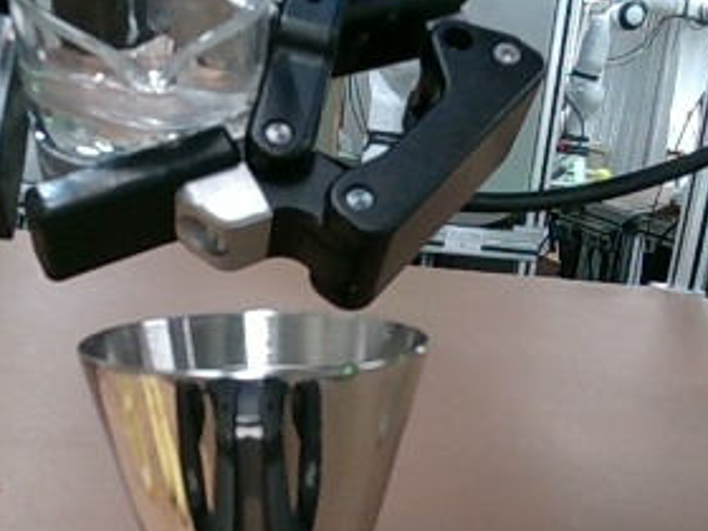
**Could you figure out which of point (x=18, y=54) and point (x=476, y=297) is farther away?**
Looks like point (x=476, y=297).

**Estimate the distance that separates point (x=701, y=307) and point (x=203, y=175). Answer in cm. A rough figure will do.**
Roughly 126 cm.

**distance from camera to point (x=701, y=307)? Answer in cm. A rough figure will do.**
Point (x=701, y=307) sits about 135 cm away.

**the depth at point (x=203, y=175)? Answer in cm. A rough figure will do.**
The depth is 20 cm.

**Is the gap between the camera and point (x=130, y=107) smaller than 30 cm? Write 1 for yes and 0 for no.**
1

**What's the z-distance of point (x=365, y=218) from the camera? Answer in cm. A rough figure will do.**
20 cm, roughly.

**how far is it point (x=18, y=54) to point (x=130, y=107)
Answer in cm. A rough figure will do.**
3 cm or so.

